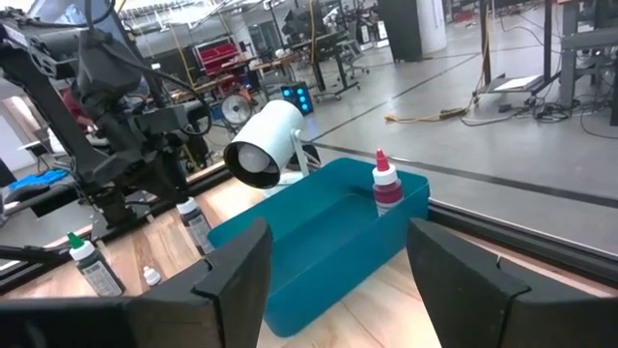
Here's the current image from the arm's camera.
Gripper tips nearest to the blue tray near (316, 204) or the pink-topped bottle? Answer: the pink-topped bottle
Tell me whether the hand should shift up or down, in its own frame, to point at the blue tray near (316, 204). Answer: down
